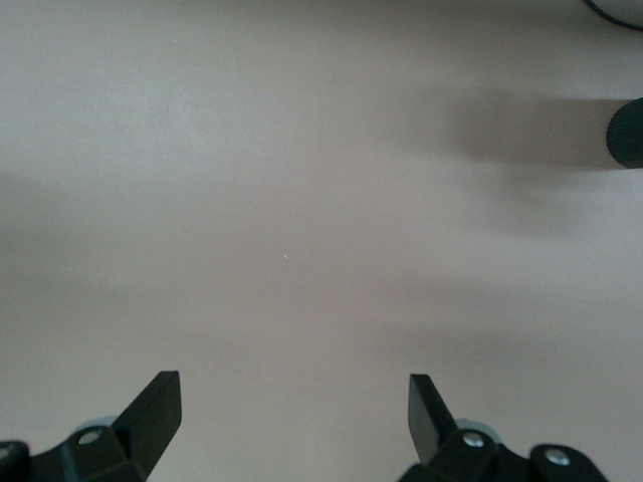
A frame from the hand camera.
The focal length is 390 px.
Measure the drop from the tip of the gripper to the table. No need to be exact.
Approximately 0.41 m.

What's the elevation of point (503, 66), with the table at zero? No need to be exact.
Approximately 0.00 m.

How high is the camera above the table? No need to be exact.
Approximately 0.56 m.

